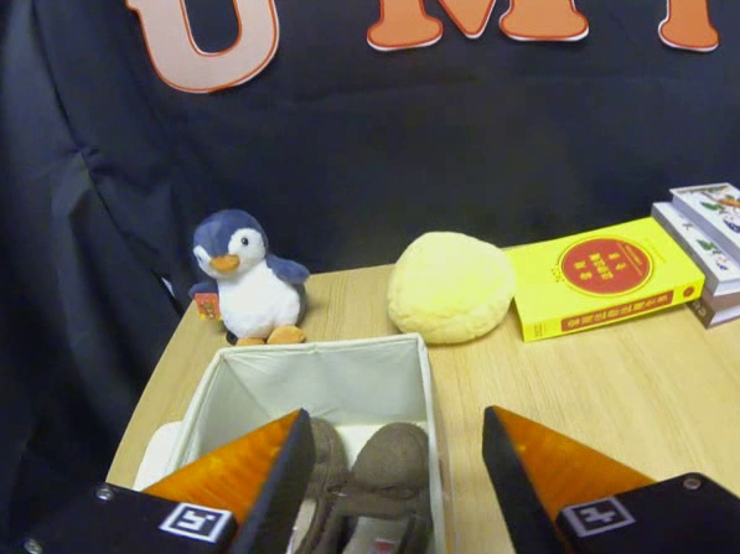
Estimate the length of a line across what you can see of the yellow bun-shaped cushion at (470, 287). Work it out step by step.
True size ~ 15.6 cm
Endpoints: (388, 287), (515, 287)
Size in pixels = 515 - 388 = 127 px
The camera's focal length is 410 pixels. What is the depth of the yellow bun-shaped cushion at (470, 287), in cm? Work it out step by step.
Distance from the camera = focal length * true size / size in pixels = 410 * 15.6 / 127 = 50.4 cm
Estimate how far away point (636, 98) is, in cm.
58.7
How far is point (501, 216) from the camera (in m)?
0.741
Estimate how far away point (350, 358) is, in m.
0.342
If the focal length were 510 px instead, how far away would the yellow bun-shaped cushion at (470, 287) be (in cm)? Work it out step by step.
Distance from the camera = focal length * true size / size in pixels = 510 * 15.6 / 127 = 62.6 cm
